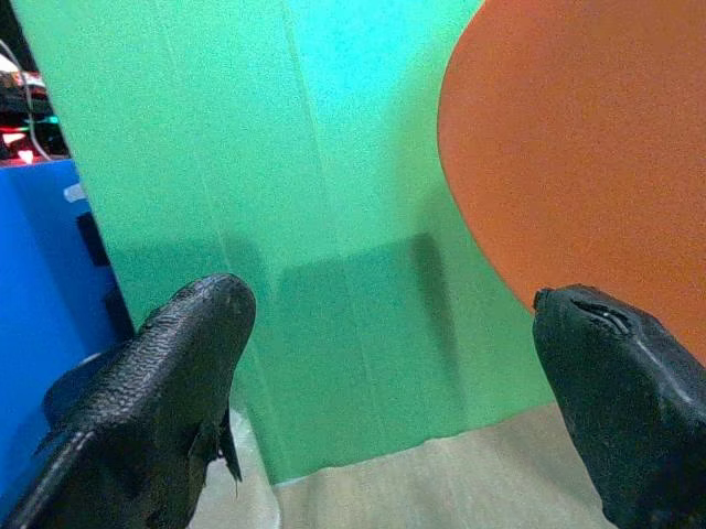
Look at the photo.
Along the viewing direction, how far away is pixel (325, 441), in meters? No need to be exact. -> 0.38 m
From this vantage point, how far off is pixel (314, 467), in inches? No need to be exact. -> 15 in
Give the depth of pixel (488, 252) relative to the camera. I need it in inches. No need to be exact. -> 9 in
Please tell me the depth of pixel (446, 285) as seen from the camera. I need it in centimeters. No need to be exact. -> 36 cm
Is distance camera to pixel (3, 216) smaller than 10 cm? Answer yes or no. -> no
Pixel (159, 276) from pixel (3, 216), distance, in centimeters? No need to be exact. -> 10 cm
